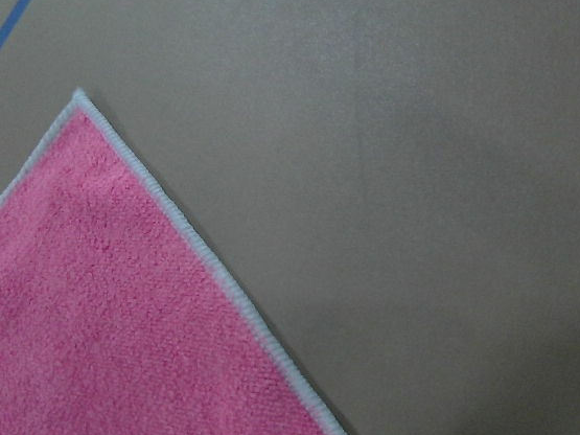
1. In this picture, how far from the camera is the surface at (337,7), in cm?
Maybe 19.7 cm.
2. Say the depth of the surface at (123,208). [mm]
219 mm, roughly.
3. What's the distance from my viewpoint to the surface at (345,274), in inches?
I'd estimate 6.9 in.
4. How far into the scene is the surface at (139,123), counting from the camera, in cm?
23.2 cm or so.
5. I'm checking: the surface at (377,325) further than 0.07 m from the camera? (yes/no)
yes
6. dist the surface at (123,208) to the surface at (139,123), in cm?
Straight line: 4.2 cm.
